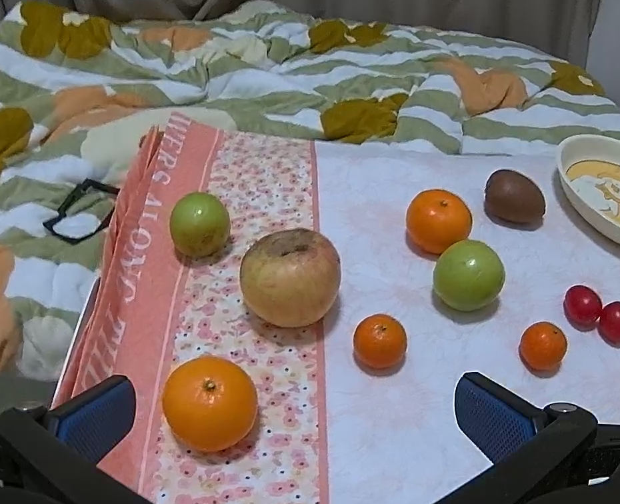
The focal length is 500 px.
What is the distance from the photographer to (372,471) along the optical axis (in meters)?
0.288

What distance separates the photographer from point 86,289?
2.088ft

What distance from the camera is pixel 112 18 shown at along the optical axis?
1339mm

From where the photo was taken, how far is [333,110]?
3.092ft

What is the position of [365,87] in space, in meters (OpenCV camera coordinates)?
(0.122, -0.360, 1.042)

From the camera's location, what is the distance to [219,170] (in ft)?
1.677

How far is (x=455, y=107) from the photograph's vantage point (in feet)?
3.135

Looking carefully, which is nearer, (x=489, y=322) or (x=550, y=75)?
(x=489, y=322)

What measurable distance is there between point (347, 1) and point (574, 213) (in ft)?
4.180

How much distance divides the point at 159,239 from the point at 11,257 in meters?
0.396

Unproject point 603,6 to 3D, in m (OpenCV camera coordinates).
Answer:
(0.935, -0.783, 1.236)

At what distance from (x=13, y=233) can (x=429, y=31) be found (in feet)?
4.039

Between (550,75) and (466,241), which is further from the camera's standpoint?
(550,75)

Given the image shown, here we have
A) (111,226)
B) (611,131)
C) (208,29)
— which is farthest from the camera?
(208,29)

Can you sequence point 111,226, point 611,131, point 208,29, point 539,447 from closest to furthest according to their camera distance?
point 539,447, point 111,226, point 611,131, point 208,29

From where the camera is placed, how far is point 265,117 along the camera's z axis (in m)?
0.922

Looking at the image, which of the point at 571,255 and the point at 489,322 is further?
the point at 571,255

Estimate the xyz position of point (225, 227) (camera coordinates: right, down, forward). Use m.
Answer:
(-0.070, -0.021, 0.410)

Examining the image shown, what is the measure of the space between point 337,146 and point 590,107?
837 mm

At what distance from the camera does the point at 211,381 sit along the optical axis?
11.00 inches

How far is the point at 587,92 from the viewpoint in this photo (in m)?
1.129

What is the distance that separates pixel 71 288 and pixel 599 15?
5.373 ft

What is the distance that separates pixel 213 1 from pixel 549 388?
4.623 ft
